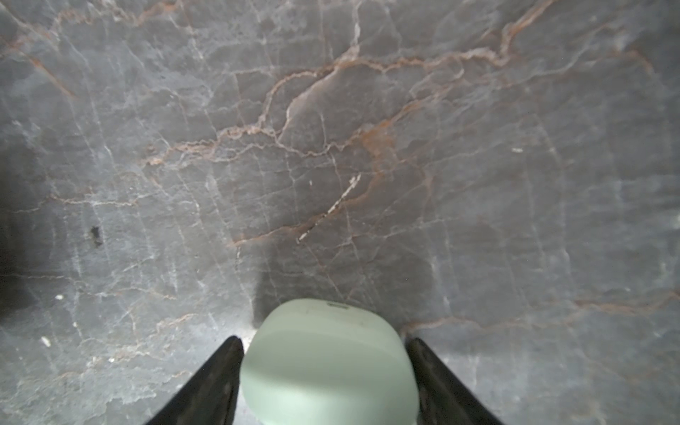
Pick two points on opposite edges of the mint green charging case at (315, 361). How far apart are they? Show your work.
True size ≈ 5.4 cm
Edges: (242, 361), (410, 361)
Size in the image = 410 - 242 = 168 px
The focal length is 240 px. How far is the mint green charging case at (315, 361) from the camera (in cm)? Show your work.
Depth = focal length · true size / size in the image = 240 · 5.4 / 168 = 7.7 cm
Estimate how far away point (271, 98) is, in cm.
8.7
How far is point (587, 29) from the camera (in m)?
0.07
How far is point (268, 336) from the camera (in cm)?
7.8
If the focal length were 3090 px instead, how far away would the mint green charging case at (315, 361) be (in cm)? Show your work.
Depth = focal length · true size / size in the image = 3090 · 5.4 / 168 = 99.3 cm
